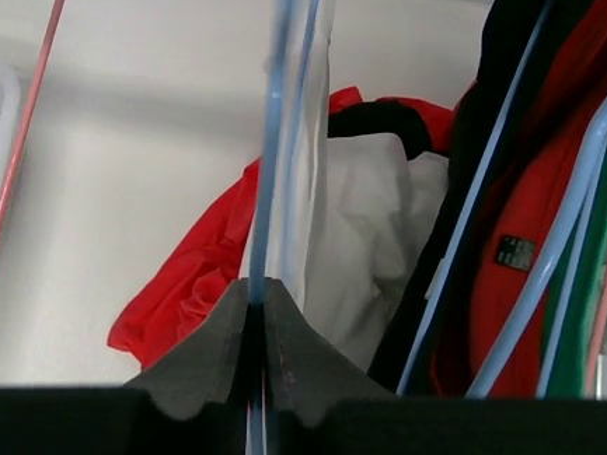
### I want to know how far point 44,203 is from the camera.
Roughly 53 centimeters from the viewpoint.

### What is the true 3D distance from point 13,427 to point 208,326?
Just about 8 centimeters.

### What's the depth of point 191,154 in this frame?
About 54 centimeters.

### Need to know the nearer one: point 13,427 or point 87,67.
point 13,427

